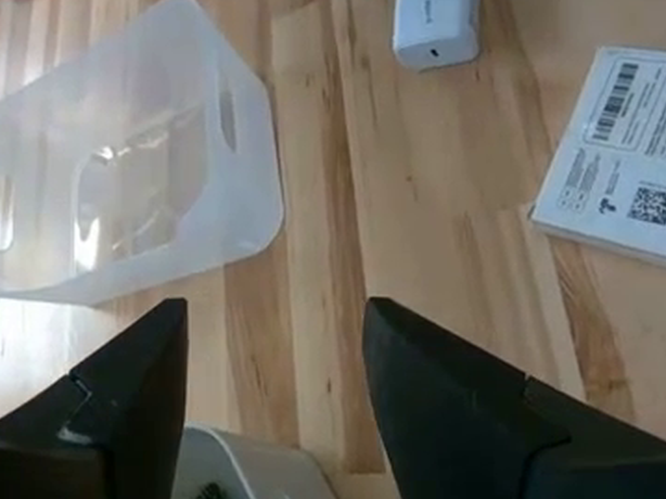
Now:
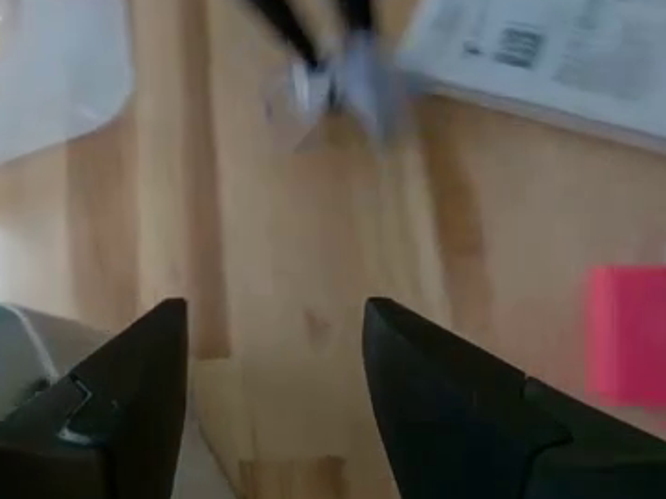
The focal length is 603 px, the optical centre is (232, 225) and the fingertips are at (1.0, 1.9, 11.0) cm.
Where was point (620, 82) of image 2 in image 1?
out of view
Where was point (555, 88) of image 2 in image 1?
out of view
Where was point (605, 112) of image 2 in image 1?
out of view
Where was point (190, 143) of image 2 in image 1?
[338, 272]
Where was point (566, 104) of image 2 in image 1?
out of view
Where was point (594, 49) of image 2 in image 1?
out of view
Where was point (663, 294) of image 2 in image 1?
out of view
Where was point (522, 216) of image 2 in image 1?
[665, 357]
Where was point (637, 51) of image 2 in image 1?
out of view
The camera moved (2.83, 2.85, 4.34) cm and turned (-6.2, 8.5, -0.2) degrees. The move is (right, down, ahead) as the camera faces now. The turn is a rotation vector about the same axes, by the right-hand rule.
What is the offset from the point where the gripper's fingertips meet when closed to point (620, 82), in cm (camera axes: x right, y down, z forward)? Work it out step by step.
In image 1: out of view, so can't triangulate
Depth ≈ 19.0 cm
Right of the camera ≈ 12.4 cm
Down from the camera ≈ -4.6 cm
Offset = (right, down, depth) − fingertips = (12.4, -4.6, 19.0) − (1.0, 1.9, 11.0) = (11.4, -6.5, 8.0) cm
Between the fingers? no
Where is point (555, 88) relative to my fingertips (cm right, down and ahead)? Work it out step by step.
In image 1: out of view, so can't triangulate
Depth ≈ 19.9 cm
Right of the camera ≈ 10.8 cm
Down from the camera ≈ -4.6 cm
Offset = (right, down, depth) − fingertips = (10.8, -4.6, 19.9) − (1.0, 1.9, 11.0) = (9.8, -6.5, 8.9) cm
Between the fingers? no
